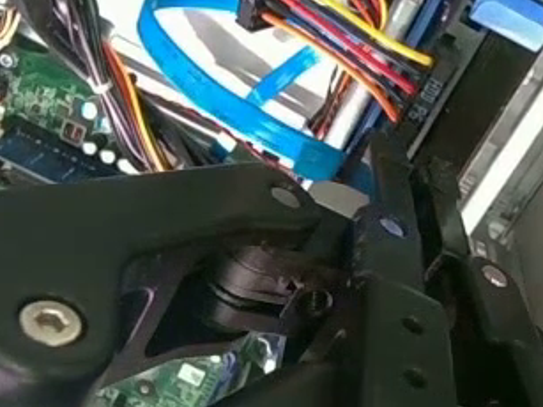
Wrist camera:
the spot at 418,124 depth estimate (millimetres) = 160
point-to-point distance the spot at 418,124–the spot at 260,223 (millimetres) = 70
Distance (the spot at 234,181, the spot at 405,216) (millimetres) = 32
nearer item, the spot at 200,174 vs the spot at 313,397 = spot at 313,397
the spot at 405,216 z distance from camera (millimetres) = 120
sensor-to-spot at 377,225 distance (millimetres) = 113
